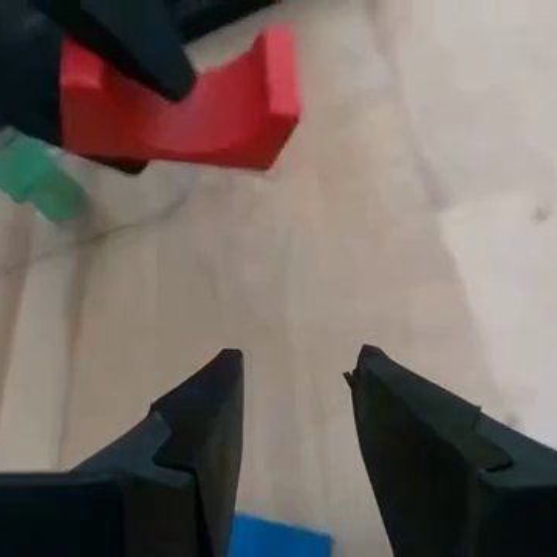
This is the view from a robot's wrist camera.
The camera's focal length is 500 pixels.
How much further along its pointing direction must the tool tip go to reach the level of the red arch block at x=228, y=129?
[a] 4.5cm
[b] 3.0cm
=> a
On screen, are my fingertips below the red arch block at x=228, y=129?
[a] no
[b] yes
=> b
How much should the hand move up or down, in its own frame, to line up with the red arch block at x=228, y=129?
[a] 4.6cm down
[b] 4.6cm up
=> b
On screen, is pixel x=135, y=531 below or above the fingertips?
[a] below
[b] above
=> a
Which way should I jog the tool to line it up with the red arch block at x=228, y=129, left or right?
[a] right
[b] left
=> b
